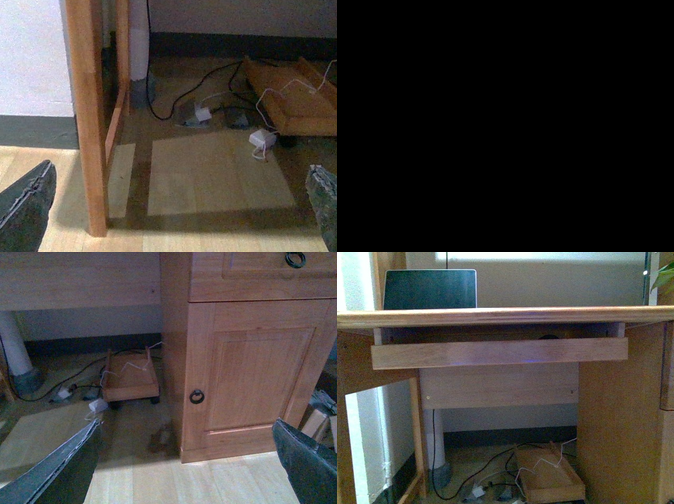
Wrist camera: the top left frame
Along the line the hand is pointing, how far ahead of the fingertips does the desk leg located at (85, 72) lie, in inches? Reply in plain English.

Approx. 14.0 inches.

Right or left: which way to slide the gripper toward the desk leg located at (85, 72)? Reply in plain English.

Left, as far as I can tell.

